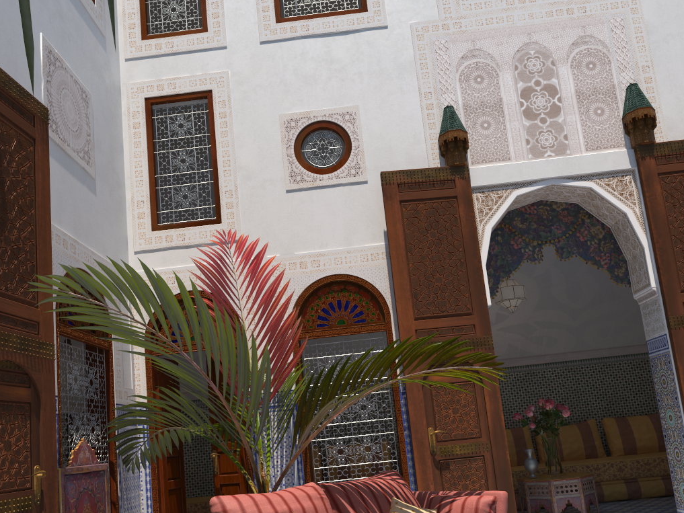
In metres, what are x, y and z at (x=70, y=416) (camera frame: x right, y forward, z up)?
(-2.05, 4.30, -1.20)

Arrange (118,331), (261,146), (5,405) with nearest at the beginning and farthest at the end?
(5,405)
(118,331)
(261,146)

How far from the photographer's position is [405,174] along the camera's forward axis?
393 cm

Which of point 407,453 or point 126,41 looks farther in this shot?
point 126,41

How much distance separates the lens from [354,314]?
379 cm

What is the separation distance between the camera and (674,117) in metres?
4.07

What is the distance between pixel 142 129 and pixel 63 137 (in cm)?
97

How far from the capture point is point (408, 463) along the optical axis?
347 cm

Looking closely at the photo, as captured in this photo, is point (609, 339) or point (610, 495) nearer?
point (610, 495)

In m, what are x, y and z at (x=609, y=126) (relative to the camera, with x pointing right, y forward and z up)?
(1.77, 4.07, 0.85)

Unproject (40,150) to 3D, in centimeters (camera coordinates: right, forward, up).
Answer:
(-137, 279, 47)

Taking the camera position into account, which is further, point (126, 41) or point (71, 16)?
point (126, 41)

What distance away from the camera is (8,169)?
2538 mm

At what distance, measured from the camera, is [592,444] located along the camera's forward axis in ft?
17.6

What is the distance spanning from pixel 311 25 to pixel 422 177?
1.40 metres

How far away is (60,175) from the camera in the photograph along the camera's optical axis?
3208 millimetres

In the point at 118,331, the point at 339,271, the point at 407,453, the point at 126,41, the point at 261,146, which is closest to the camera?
the point at 118,331

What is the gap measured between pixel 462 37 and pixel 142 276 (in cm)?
271

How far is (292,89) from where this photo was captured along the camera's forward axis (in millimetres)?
4278

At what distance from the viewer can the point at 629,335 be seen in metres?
5.91

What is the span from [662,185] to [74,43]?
3695mm

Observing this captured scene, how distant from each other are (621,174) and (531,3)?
136 cm

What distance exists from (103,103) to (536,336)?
4408mm
